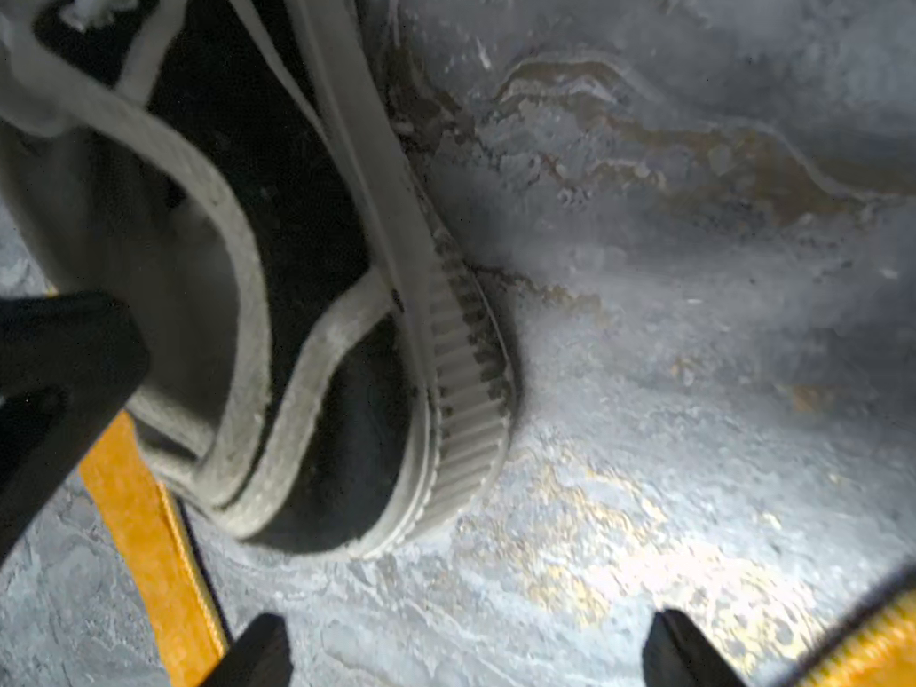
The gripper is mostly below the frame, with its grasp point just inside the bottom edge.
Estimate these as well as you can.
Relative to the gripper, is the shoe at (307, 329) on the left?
Yes
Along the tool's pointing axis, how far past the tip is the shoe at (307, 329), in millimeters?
Something like 51 millimeters.
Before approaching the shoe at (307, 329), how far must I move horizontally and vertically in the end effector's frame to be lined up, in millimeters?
It's 37 millimeters left and 26 millimeters up.
